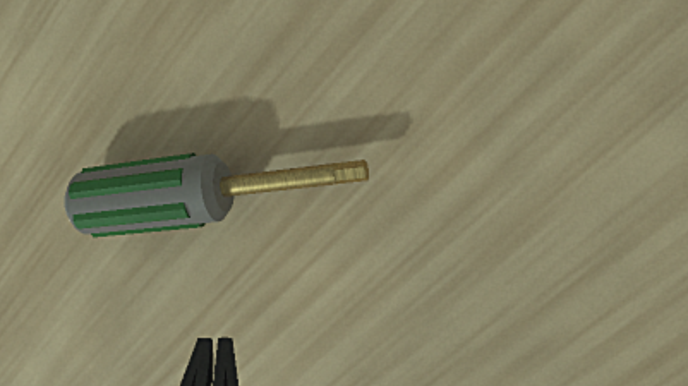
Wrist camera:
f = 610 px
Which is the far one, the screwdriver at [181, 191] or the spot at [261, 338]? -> The spot at [261, 338]
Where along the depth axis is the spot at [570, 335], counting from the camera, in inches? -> 8.2 inches
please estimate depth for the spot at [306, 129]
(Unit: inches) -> 8.2 inches
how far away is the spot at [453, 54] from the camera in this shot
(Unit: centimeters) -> 19.3 centimeters
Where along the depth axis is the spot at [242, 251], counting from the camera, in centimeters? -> 22.4 centimeters
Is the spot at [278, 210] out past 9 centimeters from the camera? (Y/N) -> Y
